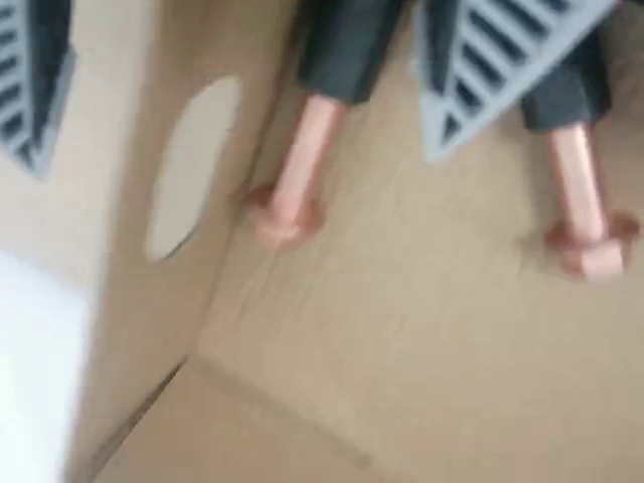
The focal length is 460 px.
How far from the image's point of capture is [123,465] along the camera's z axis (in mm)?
166

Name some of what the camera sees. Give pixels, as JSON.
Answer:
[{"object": "black sleeve", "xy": [348, 54]}]
